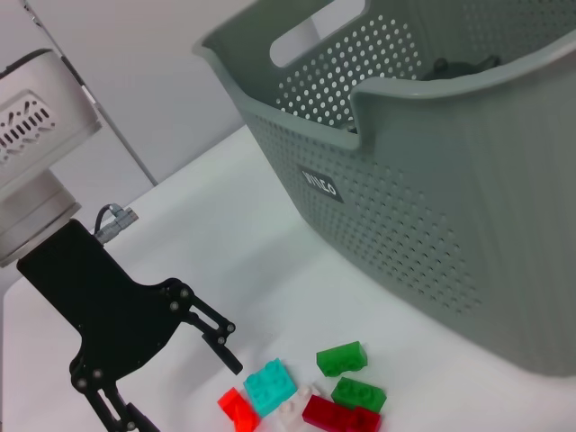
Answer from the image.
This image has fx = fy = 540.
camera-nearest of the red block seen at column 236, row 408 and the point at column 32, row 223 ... The point at column 32, row 223.
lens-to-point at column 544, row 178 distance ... 213 millimetres.
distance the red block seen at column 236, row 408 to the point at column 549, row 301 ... 221 millimetres.
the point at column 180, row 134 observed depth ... 791 millimetres.
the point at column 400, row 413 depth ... 335 millimetres.
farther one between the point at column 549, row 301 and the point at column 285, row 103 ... The point at column 285, row 103.
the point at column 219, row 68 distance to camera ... 417 millimetres.
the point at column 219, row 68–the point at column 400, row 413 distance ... 275 millimetres.
